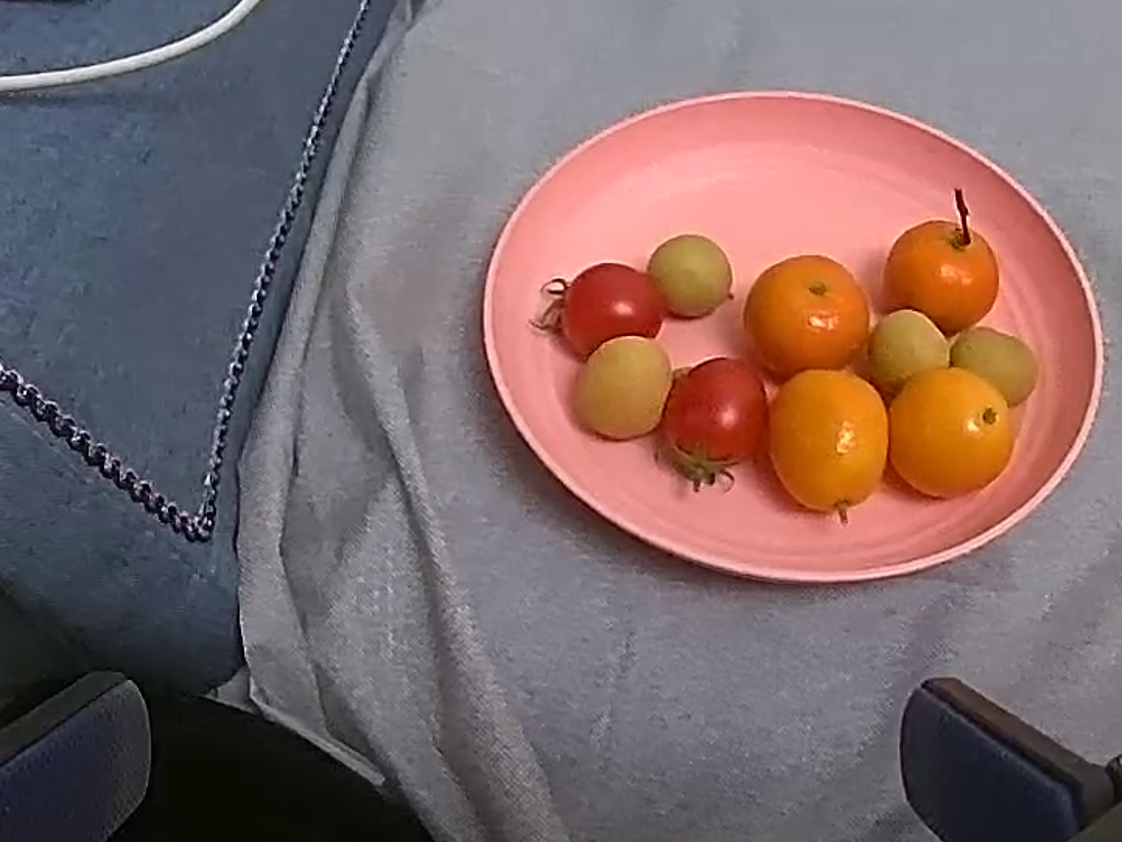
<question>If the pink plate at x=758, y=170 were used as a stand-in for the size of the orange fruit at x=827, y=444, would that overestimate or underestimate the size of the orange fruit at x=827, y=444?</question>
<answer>overestimate</answer>
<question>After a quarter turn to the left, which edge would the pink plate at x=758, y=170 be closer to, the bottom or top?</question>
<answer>top</answer>
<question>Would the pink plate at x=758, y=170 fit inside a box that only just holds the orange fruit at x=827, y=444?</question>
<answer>no</answer>
